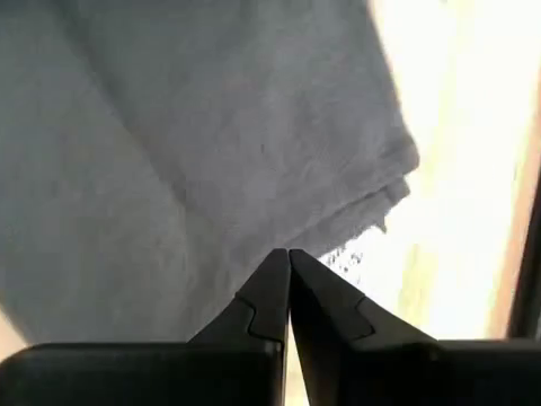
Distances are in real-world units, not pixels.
Q: distance between point column 168, row 258 and point column 71, row 69? Round it. Tell me briefly. ~9 centimetres
Seen from the camera, which is farther off, point column 168, row 258 or point column 71, row 69? Answer in a sentence. Point column 168, row 258 lies farther out.
What is the distance between the camera and point column 499, row 157? Round it. Tell me briefly. 27 centimetres, roughly.
Let me check the distance from point column 499, row 157 to point column 431, row 265. Round it. Answer in a sentence. My estimate is 10 centimetres.
Which is closer to where the photo was taken from, point column 165, row 124 or point column 431, row 265? Answer in a sentence. It looks like point column 165, row 124 is nearer.
